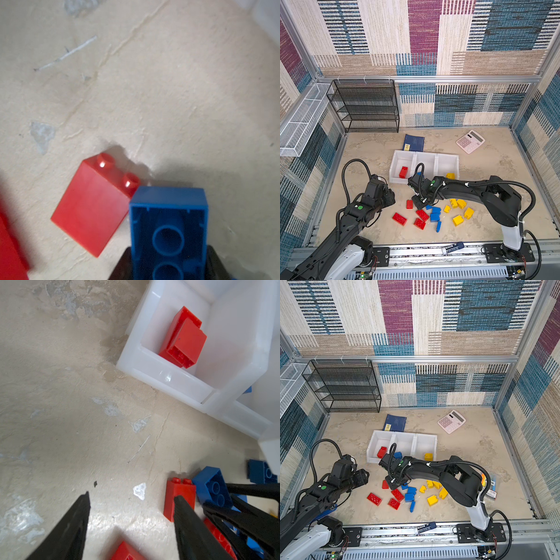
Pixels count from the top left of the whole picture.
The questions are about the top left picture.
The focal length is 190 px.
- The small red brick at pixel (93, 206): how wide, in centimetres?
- Approximately 3.2 centimetres.
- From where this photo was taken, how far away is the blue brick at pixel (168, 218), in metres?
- I'd say 0.084 metres.
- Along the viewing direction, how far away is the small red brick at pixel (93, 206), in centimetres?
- Close to 9.7 centimetres.
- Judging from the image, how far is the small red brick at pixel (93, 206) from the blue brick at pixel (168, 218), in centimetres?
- It comes to 4.0 centimetres.
